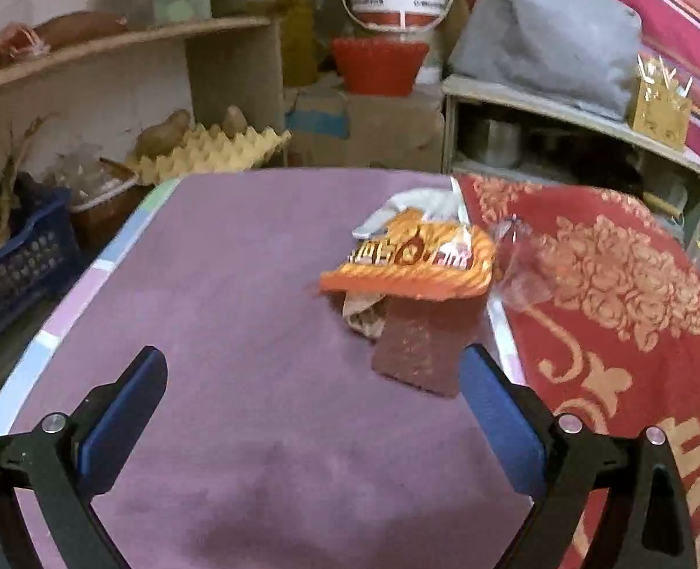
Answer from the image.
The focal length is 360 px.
Prompt: Along the viewing direction, how far away is the orange snack wrapper seen at [412, 257]?
Response: 19.2 cm

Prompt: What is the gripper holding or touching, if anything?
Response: It isn't holding anything between its jaws.

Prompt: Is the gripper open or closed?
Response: The gripper is open, with its two jaws spread well apart.

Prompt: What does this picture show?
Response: A gripper reaches over a table covered in purple and patterned red cloth, with a small pile of wrappers and other items on it and cluttered shelves behind.

Prompt: is the spot seen at [421, 344] closer than 50 cm to the camera
(yes/no)
Response: yes

